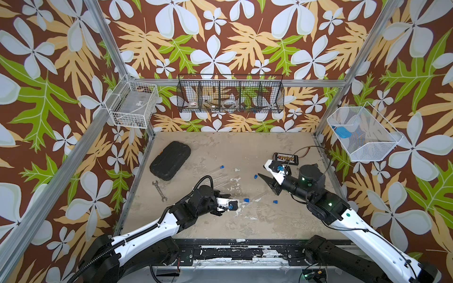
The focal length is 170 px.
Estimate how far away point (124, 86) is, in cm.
88.3
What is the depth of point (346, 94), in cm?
98.6
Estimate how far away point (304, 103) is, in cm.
107.6
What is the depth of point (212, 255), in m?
0.761
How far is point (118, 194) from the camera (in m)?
0.888
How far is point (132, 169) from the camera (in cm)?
104.0
